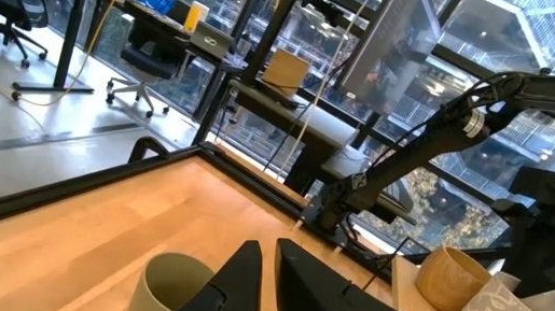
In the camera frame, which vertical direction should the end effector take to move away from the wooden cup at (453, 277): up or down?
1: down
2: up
2
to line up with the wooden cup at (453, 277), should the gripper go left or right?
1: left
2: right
2
